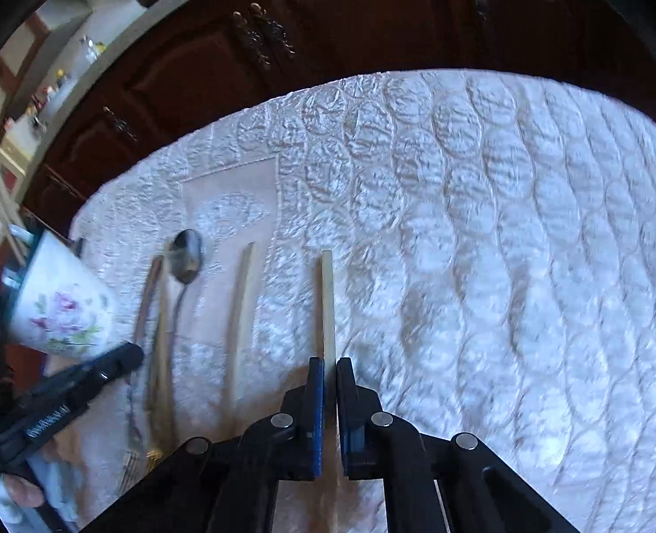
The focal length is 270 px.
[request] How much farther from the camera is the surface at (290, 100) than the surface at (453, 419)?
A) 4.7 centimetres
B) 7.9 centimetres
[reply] B
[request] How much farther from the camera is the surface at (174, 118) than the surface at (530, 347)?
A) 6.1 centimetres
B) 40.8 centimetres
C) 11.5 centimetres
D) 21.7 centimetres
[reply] B
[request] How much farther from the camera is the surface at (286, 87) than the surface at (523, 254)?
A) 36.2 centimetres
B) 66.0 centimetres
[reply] A
